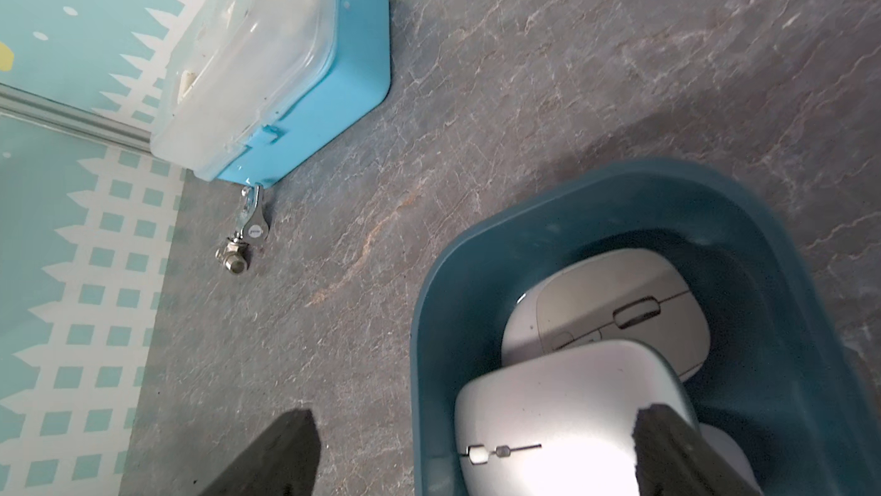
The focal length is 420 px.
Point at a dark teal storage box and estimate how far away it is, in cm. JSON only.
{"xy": [774, 388], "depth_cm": 16.3}
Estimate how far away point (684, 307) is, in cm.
17.6
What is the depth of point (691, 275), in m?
0.191
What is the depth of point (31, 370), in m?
0.630
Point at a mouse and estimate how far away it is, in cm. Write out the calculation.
Pixel: (619, 294)
Endpoints: (517, 302), (705, 318)
Span in the image = sqrt((705 - 517)^2 + (318 - 302)^2) = 189 px
Real span: about 8.1 cm
Depth = focal length * real span / span in the image = 420 * 8.1 / 189 = 18.0 cm
